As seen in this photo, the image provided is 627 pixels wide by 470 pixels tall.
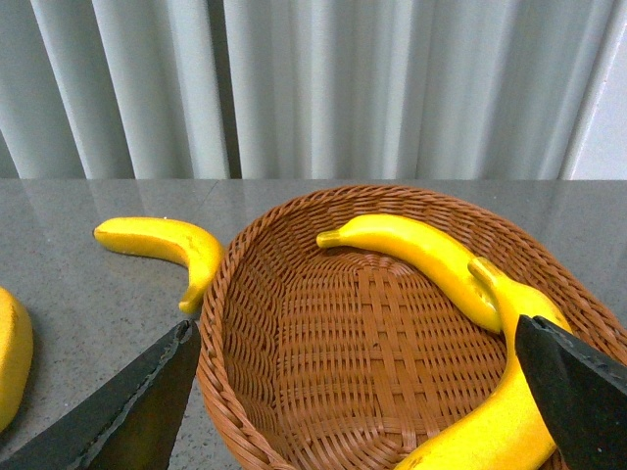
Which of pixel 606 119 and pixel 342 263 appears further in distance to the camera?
pixel 606 119

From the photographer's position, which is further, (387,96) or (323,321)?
(387,96)

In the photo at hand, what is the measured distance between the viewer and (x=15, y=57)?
0.57m

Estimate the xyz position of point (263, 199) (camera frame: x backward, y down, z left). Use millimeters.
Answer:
(-567, -59, 74)

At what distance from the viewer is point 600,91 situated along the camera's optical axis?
0.56 metres

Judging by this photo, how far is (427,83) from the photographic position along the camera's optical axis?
1.920ft

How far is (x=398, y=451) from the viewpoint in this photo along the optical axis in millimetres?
227

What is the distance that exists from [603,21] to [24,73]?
83.7 cm

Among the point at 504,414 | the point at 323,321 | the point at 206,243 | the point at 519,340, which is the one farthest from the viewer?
the point at 206,243

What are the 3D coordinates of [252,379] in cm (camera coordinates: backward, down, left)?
(-24.9, 8.9, 3.9)

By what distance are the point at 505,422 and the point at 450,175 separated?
0.52 m

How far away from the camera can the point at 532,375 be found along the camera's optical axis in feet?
0.31

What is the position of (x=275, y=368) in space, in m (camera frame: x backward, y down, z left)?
(-0.277, 0.092, 0.027)

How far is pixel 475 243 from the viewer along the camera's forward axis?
0.37m

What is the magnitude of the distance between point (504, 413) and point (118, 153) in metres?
0.67

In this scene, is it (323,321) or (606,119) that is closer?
(323,321)

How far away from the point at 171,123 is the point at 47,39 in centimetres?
19.2

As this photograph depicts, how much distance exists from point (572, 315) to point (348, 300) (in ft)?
0.55

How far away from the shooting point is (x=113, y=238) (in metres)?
0.42

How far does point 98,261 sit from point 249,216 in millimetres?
186

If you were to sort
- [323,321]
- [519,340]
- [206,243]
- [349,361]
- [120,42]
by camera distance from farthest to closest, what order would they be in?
[120,42], [206,243], [323,321], [349,361], [519,340]

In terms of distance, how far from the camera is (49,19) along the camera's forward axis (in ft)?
1.74

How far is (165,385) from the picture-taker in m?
0.08
